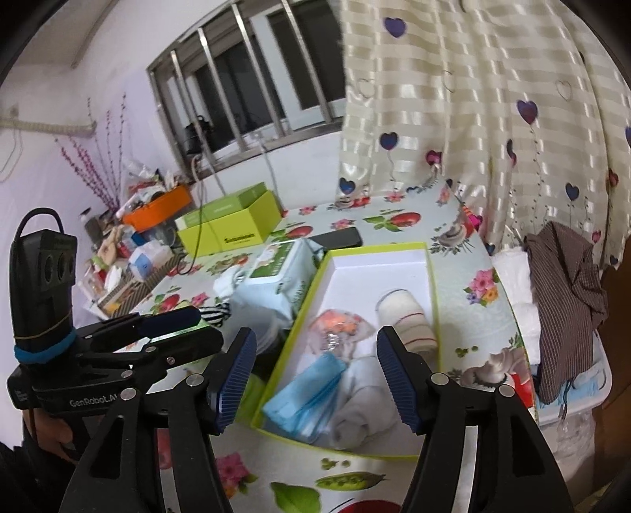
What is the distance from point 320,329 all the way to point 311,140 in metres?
0.513

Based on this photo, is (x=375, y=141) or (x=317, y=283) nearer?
(x=317, y=283)

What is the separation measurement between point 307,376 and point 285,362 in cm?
4.3

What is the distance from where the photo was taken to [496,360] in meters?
0.176

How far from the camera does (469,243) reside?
0.996ft

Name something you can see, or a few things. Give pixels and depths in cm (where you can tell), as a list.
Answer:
- brown checked cloth [564,296]
- masks [308,395]: 19.1 cm
- box [379,257]: 35.9 cm

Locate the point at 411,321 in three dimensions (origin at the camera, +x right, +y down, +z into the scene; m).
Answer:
(0.087, 0.048, 0.201)

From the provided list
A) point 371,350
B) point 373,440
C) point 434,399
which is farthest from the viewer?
point 371,350

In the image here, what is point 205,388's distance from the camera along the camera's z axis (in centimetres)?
7.1

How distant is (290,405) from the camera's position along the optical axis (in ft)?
0.604

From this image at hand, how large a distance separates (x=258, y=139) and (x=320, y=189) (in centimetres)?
25.5

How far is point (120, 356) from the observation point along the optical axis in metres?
0.098

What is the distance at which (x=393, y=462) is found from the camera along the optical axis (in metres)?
0.142

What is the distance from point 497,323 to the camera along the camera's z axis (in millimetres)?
200

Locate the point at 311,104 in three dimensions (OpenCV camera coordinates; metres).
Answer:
(-0.010, -0.472, 0.584)

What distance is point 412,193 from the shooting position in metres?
0.560

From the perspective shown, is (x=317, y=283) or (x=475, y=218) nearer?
(x=317, y=283)

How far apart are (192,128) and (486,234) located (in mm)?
987
